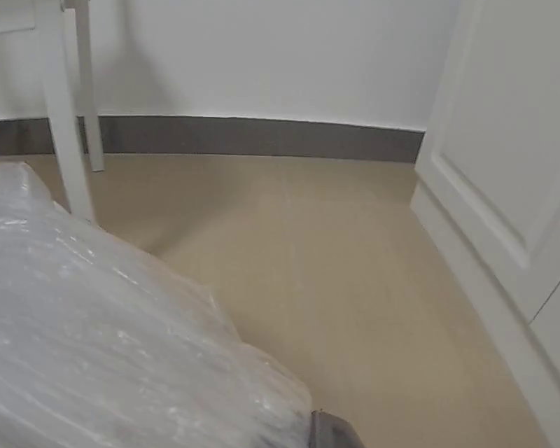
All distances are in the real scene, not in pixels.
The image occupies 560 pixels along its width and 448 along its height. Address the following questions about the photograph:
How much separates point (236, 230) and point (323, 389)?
0.321 metres

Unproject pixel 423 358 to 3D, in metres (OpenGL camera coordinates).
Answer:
(0.189, -0.178, -0.440)

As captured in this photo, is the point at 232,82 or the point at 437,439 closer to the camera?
the point at 437,439

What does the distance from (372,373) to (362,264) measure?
20.6cm

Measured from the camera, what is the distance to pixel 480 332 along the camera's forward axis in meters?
0.479

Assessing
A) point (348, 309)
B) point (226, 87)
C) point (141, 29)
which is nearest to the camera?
point (348, 309)

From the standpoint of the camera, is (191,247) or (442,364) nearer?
(442,364)

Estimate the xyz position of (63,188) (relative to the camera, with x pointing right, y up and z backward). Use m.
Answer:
(-0.443, 0.073, -0.677)

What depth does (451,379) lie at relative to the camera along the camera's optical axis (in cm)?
41.4

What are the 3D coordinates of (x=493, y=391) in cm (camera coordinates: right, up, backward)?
(27.6, -21.9, -39.6)

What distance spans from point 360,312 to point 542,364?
0.255 m

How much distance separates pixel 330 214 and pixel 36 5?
57.1cm

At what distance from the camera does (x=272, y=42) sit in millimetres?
727

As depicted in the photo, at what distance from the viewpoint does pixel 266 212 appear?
68.3 cm

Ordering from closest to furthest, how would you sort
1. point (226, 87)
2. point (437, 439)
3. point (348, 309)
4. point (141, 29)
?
point (437, 439), point (348, 309), point (141, 29), point (226, 87)

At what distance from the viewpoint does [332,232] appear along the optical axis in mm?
652

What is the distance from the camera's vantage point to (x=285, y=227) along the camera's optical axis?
2.131 ft

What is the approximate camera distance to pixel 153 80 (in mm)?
746

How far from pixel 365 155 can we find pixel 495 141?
0.466m

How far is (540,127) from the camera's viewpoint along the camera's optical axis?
1.197 feet

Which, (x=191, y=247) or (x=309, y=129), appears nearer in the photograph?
(x=191, y=247)

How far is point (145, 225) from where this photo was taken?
2.020ft

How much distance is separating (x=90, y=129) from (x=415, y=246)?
2.258ft
